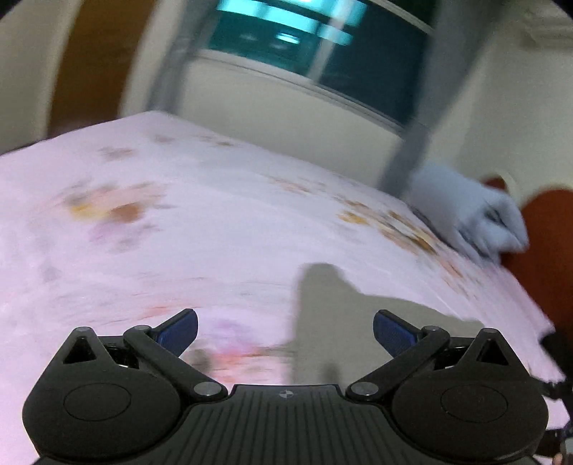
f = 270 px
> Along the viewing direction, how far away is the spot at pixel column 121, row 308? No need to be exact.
22 cm
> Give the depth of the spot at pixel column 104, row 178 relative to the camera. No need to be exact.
43 cm
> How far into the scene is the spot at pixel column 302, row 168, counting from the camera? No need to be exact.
109 cm
